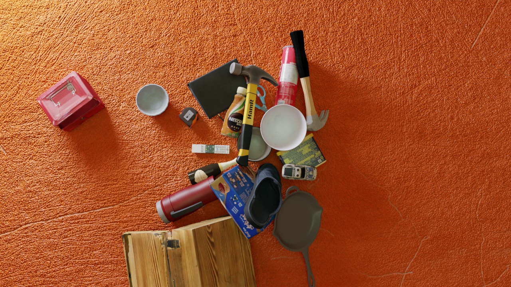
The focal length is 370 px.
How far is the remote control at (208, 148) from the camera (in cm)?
122.4
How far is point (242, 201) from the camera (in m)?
1.107
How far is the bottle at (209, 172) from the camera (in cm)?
120.3
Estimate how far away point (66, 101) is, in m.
1.127
